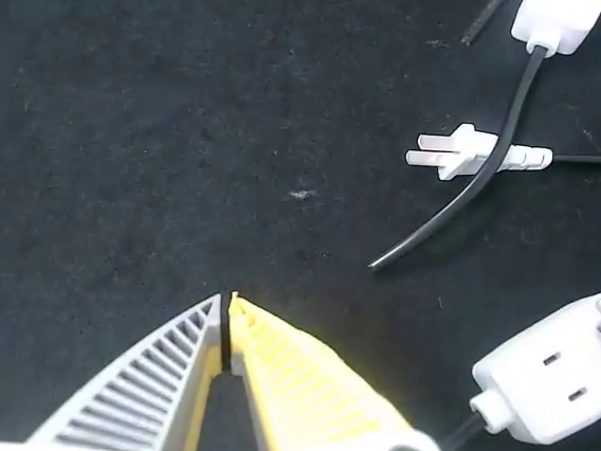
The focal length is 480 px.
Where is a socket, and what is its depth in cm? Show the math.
Position in the image: (548, 375)
Edges: (535, 324), (535, 444)
Apparent span = 444 − 324 = 120 px
Real span ≈ 3.6 cm
Distance from the camera = focal length × real span / apparent span = 480 × 3.6 / 120 = 14.4 cm
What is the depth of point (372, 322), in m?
0.177
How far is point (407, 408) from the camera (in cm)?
16.7
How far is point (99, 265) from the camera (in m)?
0.194
